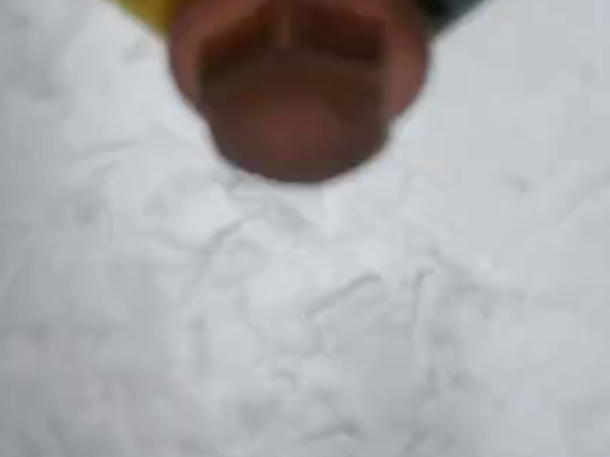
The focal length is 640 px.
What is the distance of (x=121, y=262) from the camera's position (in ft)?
0.720

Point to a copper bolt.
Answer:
(297, 78)

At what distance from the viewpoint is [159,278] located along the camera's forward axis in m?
0.223

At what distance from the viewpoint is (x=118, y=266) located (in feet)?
0.723

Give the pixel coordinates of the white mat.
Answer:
(346, 361)

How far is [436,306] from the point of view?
0.228m
